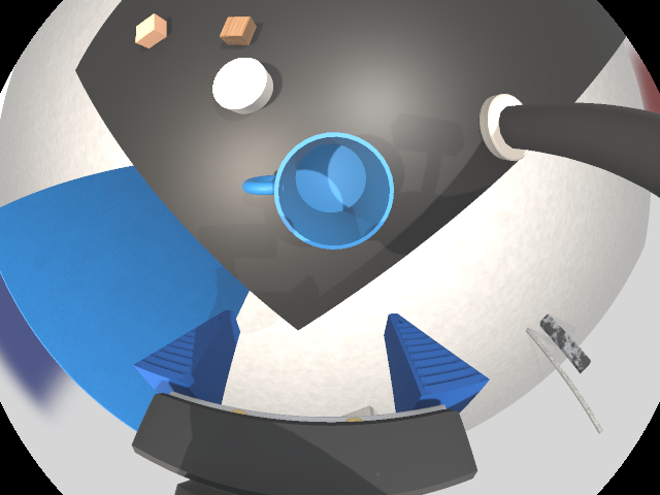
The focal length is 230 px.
> Tell me the horizontal and vertical moves to align the end effector with the mug.
right by 1.0 cm, up by 3.2 cm
> Hand frame: the cap's up/down offset from the tool axis?
up by 14.8 cm
> What left/right and up/down correction puts the cube located at (238, 30) dead ahead of the jaws?
left by 8.4 cm, up by 22.1 cm
> Robot, how far forward along the approach axis is the mug from your fingertips?
16.5 cm
> Horizontal alignment with the surface at (470, 177) requires moving which way, left or right?
right
> Tell the distance of the fingers tips to the surface at (447, 182).
23.5 cm
> does the gripper need to shift right to line up with the cap
(yes/no)
no
> Would you say the surface at (405, 160) is left or right of the gripper?
right
